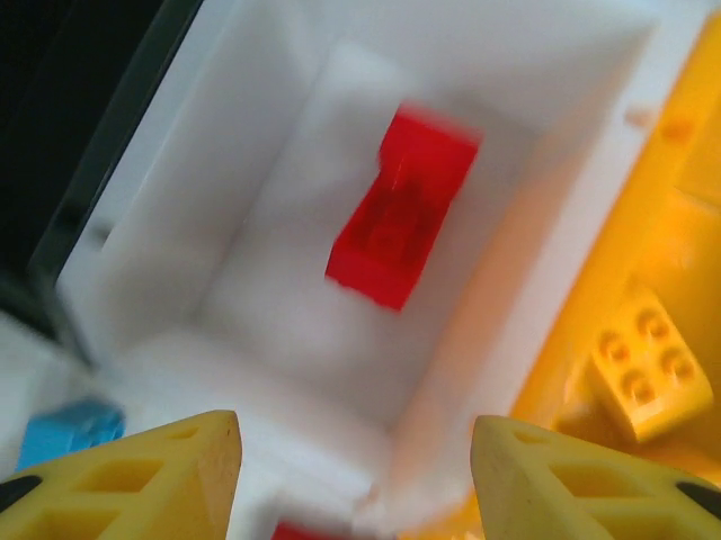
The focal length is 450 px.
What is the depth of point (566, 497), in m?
0.06
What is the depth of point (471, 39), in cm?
15.4
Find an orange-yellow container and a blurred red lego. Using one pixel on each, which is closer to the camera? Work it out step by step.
Orange-yellow container: at (603, 270), depth ≈ 10.8 cm
Blurred red lego: at (400, 207), depth ≈ 16.5 cm
Comparison: 10.8 < 16.5
Closer to the camera: orange-yellow container
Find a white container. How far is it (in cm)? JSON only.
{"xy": [225, 146], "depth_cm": 15.0}
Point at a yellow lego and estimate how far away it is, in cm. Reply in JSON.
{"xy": [650, 377], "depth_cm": 15.7}
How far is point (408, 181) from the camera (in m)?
0.16
